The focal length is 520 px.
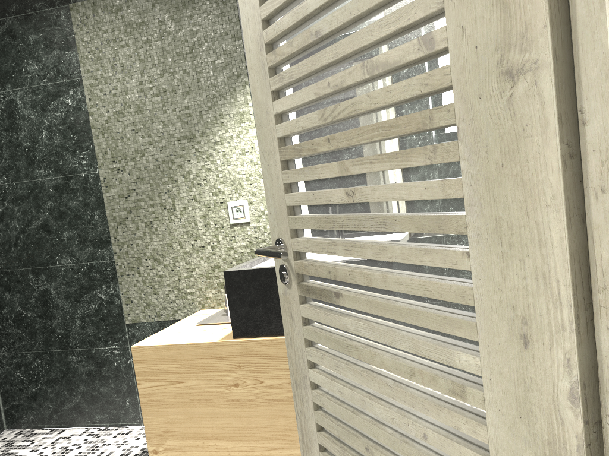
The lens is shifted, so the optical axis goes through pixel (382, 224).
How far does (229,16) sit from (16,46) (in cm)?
141

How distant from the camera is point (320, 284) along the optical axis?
145 centimetres

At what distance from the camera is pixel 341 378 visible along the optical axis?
1.43m

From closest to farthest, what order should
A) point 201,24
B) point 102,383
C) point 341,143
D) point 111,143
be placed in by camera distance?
point 341,143, point 201,24, point 111,143, point 102,383

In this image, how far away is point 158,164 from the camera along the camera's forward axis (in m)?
3.07

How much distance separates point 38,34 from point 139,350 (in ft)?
6.77

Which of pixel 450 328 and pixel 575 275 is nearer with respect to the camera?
pixel 575 275

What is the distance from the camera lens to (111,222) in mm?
3176

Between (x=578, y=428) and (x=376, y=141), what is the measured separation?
68cm

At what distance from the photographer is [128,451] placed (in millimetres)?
2990

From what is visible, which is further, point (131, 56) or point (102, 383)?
point (102, 383)

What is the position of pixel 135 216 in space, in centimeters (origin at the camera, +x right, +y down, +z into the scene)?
(-149, -5, 314)

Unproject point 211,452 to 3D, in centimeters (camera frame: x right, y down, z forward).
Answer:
(-82, 109, 249)

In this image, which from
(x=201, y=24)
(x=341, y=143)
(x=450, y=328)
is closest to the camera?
(x=450, y=328)

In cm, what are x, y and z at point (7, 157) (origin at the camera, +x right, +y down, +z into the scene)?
(-235, -42, 326)

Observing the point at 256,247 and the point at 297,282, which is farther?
the point at 256,247

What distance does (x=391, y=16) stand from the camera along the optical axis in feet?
3.29

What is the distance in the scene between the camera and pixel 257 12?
1.47 m

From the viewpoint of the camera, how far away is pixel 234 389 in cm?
243

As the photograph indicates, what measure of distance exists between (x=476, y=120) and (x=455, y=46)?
0.13 m

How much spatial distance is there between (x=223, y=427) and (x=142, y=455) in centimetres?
83

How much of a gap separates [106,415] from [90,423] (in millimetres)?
135

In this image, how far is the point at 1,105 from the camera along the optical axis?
10.6 ft
